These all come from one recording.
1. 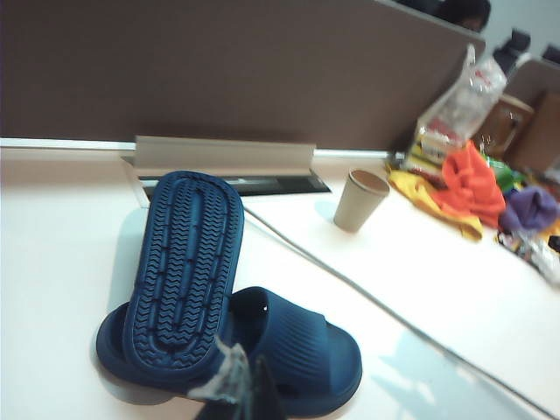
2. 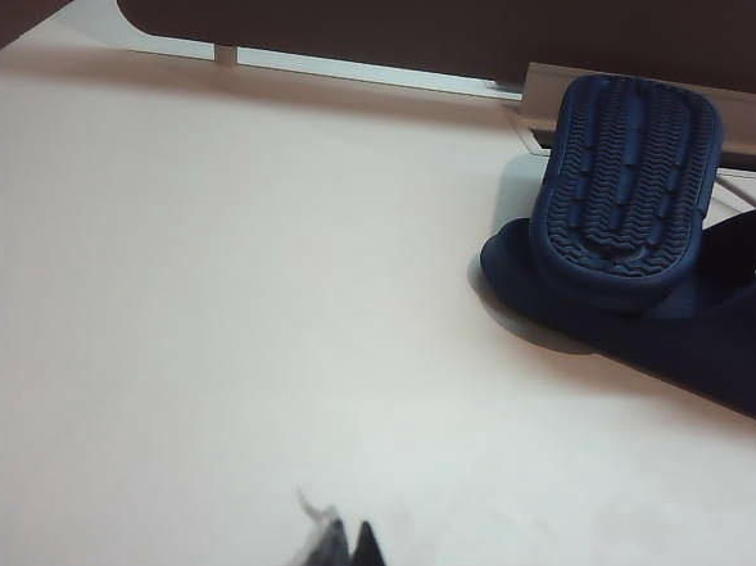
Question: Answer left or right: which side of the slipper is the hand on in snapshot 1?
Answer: right

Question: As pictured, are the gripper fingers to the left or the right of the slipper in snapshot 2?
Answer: left

